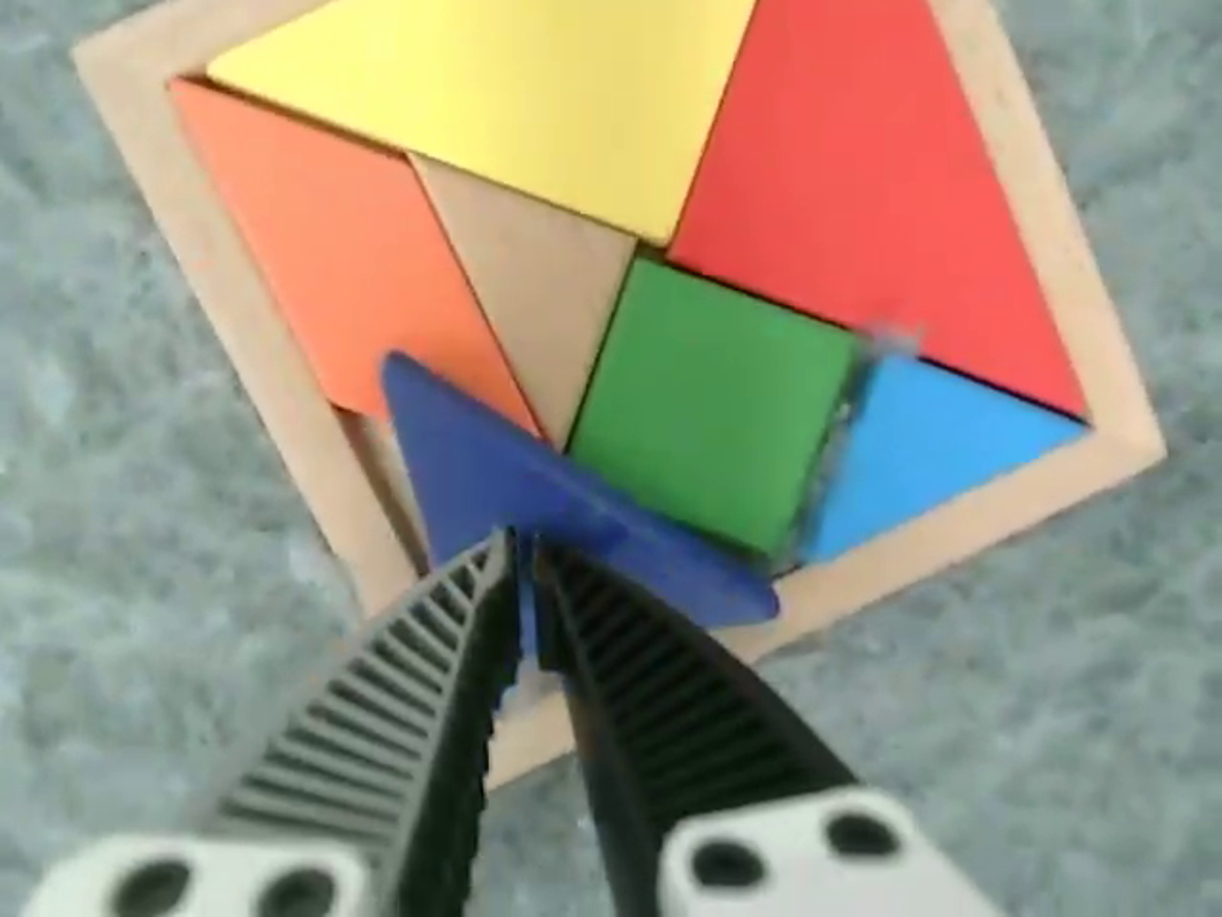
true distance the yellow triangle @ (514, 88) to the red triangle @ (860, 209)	5cm
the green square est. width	4cm
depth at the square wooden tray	13cm
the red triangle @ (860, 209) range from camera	12cm
